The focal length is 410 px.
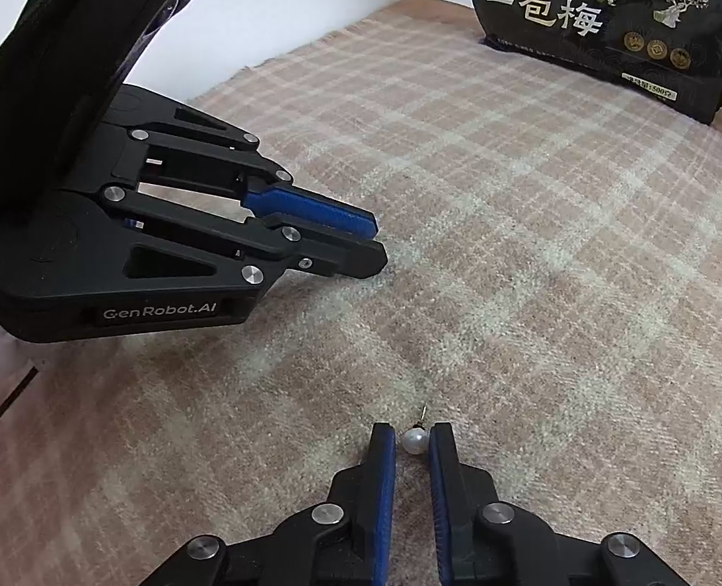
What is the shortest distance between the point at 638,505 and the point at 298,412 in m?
0.115

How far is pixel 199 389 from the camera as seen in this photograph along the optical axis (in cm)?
14.8

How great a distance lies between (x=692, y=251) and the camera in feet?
0.455

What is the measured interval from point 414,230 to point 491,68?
0.203 meters

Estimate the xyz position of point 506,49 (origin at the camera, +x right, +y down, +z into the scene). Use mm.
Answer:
(125, -229, 310)

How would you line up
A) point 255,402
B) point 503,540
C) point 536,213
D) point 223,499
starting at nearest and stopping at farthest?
point 503,540 < point 223,499 < point 255,402 < point 536,213

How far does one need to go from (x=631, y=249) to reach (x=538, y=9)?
0.252m

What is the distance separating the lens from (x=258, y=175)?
15.7 centimetres

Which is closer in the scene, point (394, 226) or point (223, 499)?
point (223, 499)

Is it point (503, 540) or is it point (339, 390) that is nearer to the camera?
point (503, 540)

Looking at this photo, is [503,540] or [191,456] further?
[191,456]

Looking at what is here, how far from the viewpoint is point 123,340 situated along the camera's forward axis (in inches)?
6.81

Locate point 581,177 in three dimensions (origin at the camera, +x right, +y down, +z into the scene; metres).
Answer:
(0.110, -0.062, 0.179)

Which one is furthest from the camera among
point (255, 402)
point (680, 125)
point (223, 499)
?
point (680, 125)

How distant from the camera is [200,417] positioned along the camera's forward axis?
0.141 meters

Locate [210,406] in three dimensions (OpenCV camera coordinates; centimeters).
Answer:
(-5.8, 4.1, 14.3)

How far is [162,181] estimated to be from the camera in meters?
0.145

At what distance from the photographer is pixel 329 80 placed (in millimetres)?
310

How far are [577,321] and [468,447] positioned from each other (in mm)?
61

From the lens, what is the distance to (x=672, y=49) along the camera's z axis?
19.2 centimetres

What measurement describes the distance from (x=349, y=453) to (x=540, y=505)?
2.41 inches

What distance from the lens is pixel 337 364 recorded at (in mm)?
142

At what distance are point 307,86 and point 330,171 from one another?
14.7 centimetres
